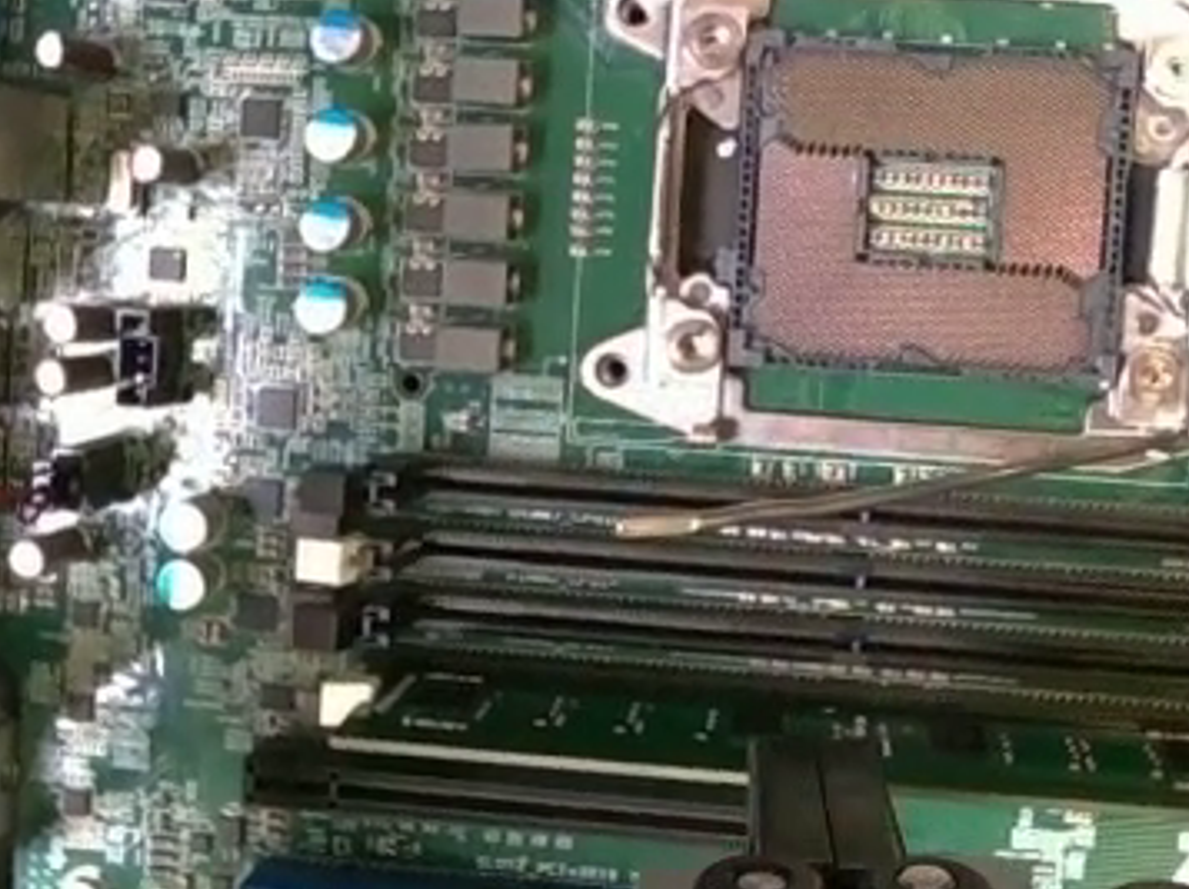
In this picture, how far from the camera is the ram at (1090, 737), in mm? 195
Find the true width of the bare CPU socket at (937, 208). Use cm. 5.7
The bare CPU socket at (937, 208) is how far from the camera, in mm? 202
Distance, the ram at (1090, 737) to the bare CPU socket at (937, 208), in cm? 8.3
